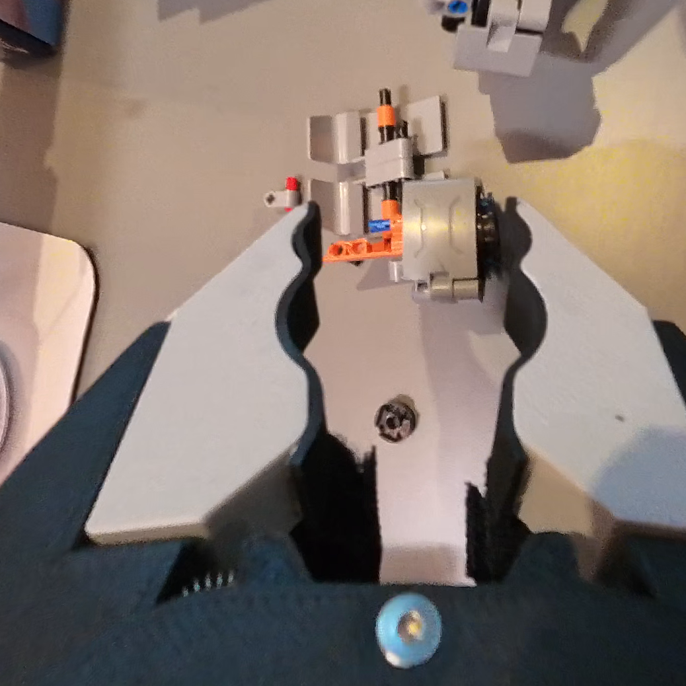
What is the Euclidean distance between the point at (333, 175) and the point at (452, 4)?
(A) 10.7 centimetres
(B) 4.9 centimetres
(A)
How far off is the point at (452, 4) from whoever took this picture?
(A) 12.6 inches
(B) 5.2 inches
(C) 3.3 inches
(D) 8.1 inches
(B)
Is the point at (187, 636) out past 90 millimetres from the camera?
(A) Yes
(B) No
(B)
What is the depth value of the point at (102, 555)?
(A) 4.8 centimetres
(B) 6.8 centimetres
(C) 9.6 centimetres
(B)
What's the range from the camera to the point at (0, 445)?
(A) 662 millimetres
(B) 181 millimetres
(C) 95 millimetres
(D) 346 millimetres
(D)
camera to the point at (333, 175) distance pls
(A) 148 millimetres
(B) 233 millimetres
(B)
